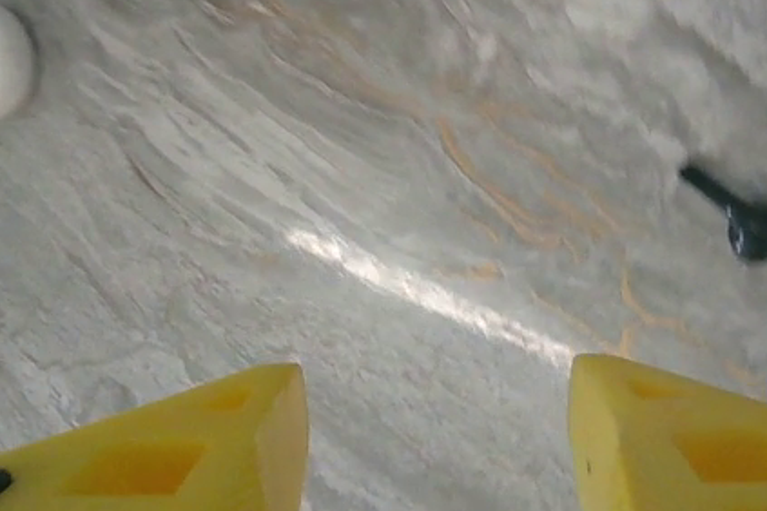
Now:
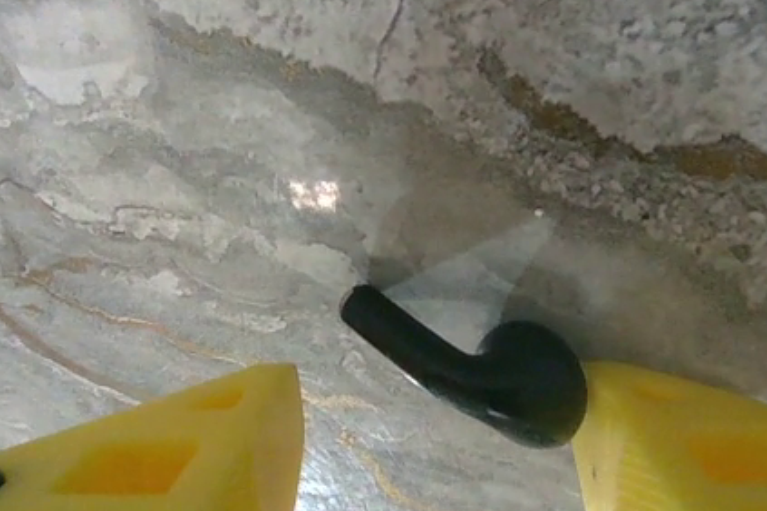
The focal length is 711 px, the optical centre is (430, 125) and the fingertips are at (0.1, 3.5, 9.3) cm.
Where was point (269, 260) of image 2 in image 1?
[641, 139]
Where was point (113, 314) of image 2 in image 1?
[519, 142]
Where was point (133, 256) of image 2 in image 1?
[559, 115]
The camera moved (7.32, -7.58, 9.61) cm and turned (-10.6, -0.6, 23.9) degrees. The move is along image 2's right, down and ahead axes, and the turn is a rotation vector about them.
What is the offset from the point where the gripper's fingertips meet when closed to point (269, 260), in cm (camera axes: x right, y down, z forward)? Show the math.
In image 1: (641, 139)
Lens distortion: small
Without the rotation = (641, 139) rotated by (10.6, 0.6, -23.9) degrees = (614, -81)
Parallax in x = 614 - 269 = 345 px
Pixels from centre = 614 - 430 = 184 px
Depth = (focal length · move right - pixels from centre · move ahead) / parallax = (711 · 7.32 - 184 · 9.61) / 345 = (5204.52 - 1768.24) / 345 = 3436.28 / 345 = 10.0 cm
Right of the camera = (x - centre x) · depth / focal length = (269 - 430) · 10.0 / 711 = -2.3 cm
Down from the camera = (y - centre y) · depth / focal length = (260 - 125) · 10.0 / 711 = 1.9 cm
From the fingertips = (right, down, depth) - fingertips = (-2.3, 1.9, 10.0) - (0.1, 3.5, 9.3) = (-2.4, -1.6, 0.7) cm
Between the fingers? maybe
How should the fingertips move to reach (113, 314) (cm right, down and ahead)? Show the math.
In image 1: (519, 142)
Lens distortion: small
Without the rotation = (519, 142) rotated by (10.6, 0.6, -23.9) degrees = (500, -27)
Parallax in x = 500 - 113 = 387 px
Pixels from centre = 500 - 430 = 70 px
Depth = (focal length · move right - pixels from centre · move ahead) / parallax = (711 · 7.32 - 70 · 9.61) / 387 = (5204.52 - 672.7) / 387 = 4531.82 / 387 = 11.7 cm
Right of the camera = (x - centre x) · depth / focal length = (113 - 430) · 11.7 / 711 = -5.2 cm
Down from the camera = (y - centre y) · depth / focal length = (314 - 125) · 11.7 / 711 = 3.1 cm
From the fingertips = (right, down, depth) - fingertips = (-5.2, 3.1, 11.7) - (0.1, 3.5, 9.3) = (-5.3, -0.4, 2.4) cm
Between the fingers? no
